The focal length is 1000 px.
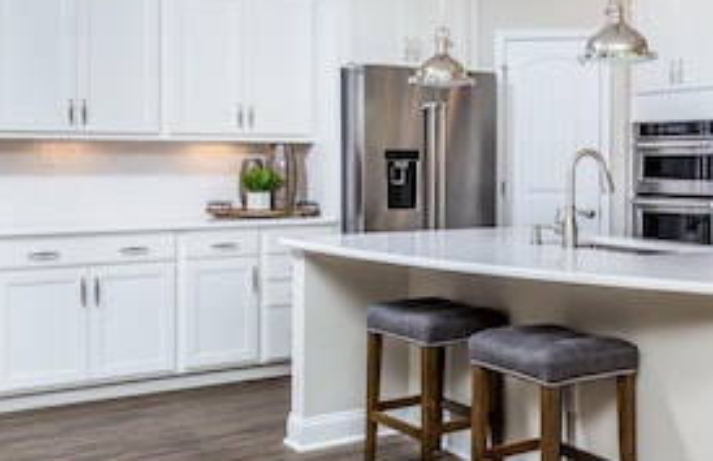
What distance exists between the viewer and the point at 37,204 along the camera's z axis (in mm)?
6051

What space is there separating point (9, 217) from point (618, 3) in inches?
151

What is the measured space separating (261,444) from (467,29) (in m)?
3.01

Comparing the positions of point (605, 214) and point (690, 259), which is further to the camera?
point (605, 214)

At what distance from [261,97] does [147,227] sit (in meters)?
1.09

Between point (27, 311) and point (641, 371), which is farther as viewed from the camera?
point (27, 311)

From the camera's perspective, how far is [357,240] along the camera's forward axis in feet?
14.2

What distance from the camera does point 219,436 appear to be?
483 cm

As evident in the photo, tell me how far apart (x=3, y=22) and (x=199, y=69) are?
102 centimetres

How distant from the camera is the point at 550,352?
311 cm

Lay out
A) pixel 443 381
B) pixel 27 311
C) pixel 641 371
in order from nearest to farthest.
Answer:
pixel 641 371
pixel 443 381
pixel 27 311

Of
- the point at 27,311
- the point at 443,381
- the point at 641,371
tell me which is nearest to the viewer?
the point at 641,371

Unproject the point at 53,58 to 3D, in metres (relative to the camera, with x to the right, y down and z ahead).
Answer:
(-1.58, -0.92, 5.63)

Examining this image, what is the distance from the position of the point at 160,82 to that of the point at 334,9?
1104 millimetres

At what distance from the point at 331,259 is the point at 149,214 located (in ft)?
6.77

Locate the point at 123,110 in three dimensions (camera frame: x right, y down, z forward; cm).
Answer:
(-126, -67, 581)

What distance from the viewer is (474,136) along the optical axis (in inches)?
243

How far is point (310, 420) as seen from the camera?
452cm

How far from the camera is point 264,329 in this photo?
594cm

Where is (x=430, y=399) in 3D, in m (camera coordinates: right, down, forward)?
(0.29, 0.64, 3.86)

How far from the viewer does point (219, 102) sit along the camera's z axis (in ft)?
19.8

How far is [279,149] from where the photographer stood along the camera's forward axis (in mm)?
6435

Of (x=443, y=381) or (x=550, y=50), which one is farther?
(x=550, y=50)
